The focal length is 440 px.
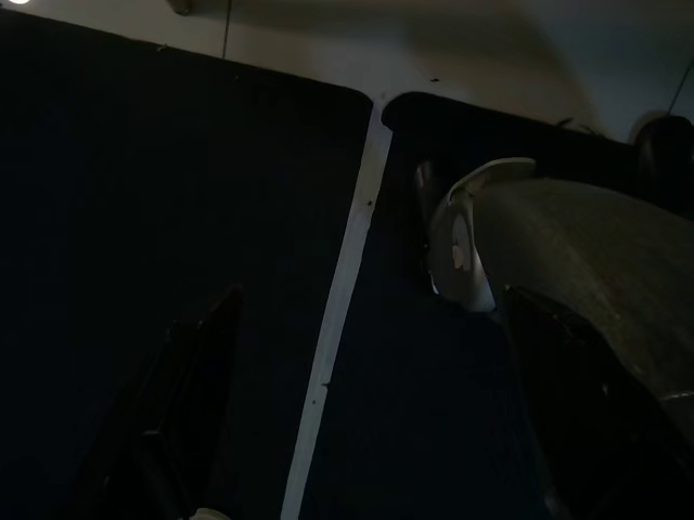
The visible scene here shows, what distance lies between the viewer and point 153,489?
0.224 ft

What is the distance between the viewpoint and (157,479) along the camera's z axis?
2.70 inches

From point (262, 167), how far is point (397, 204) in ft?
0.603

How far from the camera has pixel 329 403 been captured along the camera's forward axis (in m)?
0.670

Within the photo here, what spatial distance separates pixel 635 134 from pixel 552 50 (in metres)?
0.157

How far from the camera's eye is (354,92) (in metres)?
0.538

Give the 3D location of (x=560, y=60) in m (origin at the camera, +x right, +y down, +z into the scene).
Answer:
(0.257, -0.242, 0.515)

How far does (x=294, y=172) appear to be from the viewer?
569 mm

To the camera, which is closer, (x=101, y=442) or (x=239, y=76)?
(x=101, y=442)

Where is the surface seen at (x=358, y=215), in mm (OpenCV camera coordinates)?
(16, -62, 585)

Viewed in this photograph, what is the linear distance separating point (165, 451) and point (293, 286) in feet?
1.799

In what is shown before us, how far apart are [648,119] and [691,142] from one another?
2.31 inches

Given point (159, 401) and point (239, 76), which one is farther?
point (239, 76)

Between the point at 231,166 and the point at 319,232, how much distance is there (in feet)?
0.474

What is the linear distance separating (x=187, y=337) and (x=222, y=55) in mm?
541

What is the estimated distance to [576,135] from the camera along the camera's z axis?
54.1cm

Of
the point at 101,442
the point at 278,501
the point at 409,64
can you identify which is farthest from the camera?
the point at 278,501

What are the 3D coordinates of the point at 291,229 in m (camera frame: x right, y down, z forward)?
(-0.075, -0.043, 0.590)

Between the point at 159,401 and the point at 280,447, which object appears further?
the point at 280,447

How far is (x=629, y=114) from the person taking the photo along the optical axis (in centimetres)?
53.5

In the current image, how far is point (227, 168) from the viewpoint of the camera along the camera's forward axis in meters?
0.569

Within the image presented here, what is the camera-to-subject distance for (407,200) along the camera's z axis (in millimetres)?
579

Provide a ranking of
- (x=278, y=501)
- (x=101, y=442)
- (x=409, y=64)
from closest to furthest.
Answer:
1. (x=101, y=442)
2. (x=409, y=64)
3. (x=278, y=501)
